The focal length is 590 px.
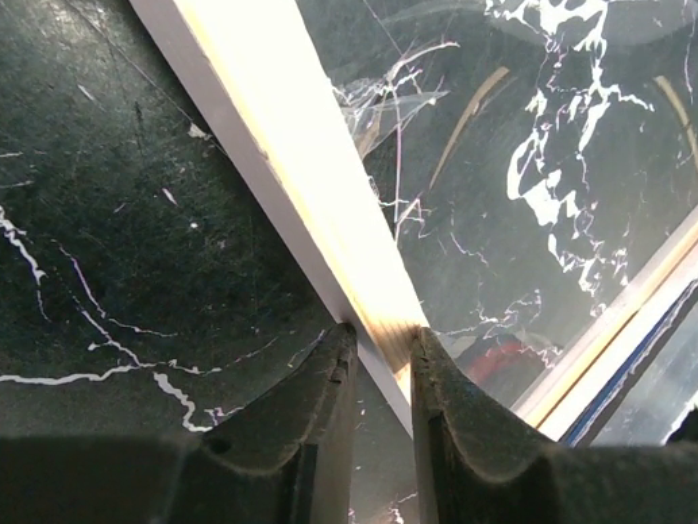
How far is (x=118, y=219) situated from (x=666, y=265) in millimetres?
299

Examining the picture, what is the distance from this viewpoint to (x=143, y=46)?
91 mm

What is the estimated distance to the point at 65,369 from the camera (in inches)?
4.35

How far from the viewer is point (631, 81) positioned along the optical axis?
197mm

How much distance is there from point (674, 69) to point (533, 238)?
87 mm

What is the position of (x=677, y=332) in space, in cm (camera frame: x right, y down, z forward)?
(26.3, 5.7, 44.7)

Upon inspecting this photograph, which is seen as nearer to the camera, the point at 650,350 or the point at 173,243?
the point at 173,243

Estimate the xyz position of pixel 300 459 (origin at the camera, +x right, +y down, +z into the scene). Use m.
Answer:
(-0.005, 0.023, 0.067)

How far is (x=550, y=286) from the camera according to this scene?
0.236 metres

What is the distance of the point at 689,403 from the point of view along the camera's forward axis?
744 millimetres

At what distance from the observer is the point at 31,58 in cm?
8.3

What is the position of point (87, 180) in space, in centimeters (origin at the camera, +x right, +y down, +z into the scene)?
(-4.2, -1.3, 9.6)

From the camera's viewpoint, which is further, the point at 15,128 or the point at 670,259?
the point at 670,259

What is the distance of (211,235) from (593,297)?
21.9cm

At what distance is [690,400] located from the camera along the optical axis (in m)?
0.749

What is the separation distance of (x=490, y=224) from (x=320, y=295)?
0.067 m

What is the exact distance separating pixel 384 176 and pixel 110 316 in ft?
0.220

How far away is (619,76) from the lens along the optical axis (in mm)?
189

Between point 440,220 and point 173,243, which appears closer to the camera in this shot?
point 173,243

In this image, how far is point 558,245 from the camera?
0.727 ft

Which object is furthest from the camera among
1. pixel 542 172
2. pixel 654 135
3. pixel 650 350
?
pixel 650 350

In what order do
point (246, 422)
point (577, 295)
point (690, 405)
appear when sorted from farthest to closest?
point (690, 405) → point (577, 295) → point (246, 422)

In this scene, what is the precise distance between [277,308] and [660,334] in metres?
0.359
